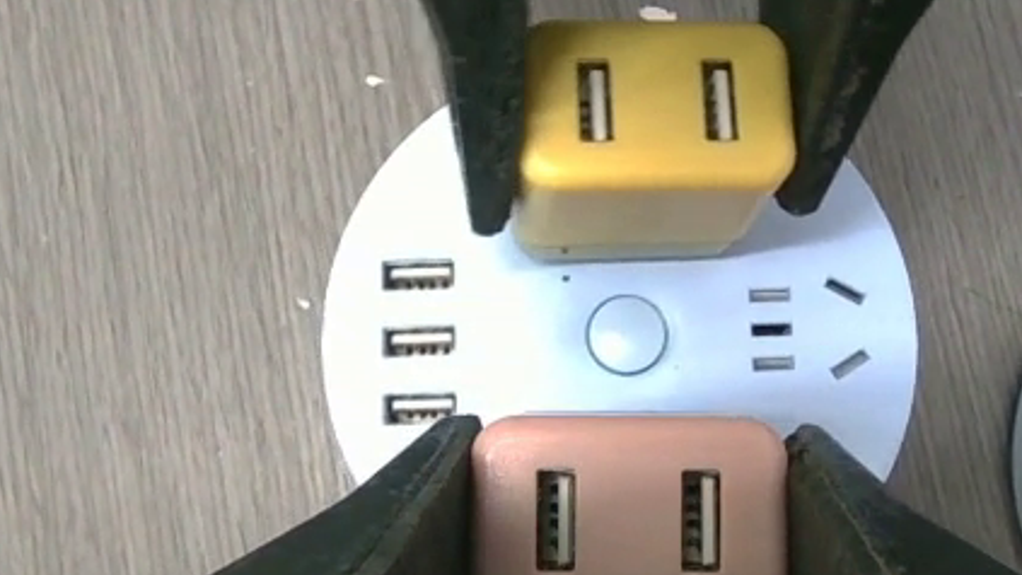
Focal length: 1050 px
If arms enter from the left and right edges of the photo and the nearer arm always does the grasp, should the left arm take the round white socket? No
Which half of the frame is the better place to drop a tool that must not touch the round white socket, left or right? Left
